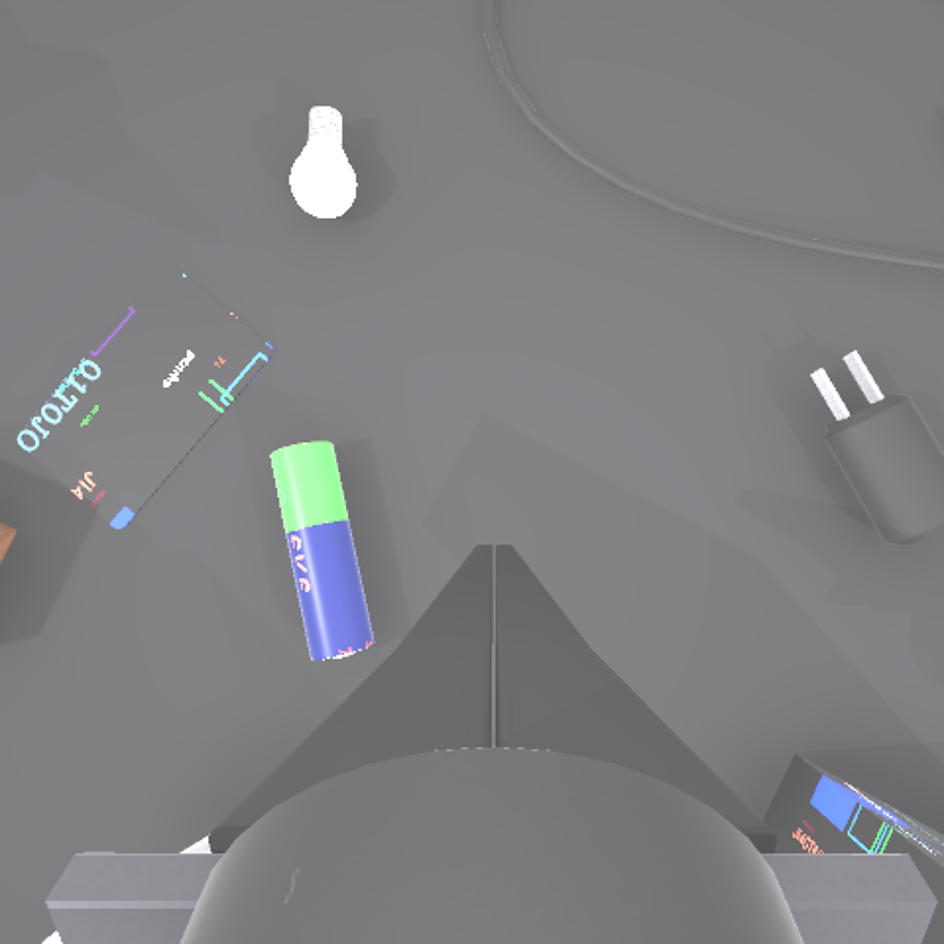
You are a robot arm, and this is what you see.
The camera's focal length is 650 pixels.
Which way and how far, on each of its three axes, should the hand travel to reach the card at (144,396)? Give it in centimetres. Roughly is fine.
13 to the left; 0 up; 11 forward
whats the distance gripper tips -> the battery at (321,549)
Give it in centimetres. Roughly is fine.
9
Say which of the spot at pixel (677,130) and the bulb at (323,168) is closer to the gripper's fingertips.
bulb at (323,168)
How far forward along the tool axis does the spot at pixel (292,103) sit relative to the gripper's fingertips? Give it in centimetres. Roughly is fine.
16
If I want the fingers aimed exactly at the spot at pixel (292,103), how do I shift them without going forward? Give it in centimetres. Roughly is fine.
8 to the left; 10 up
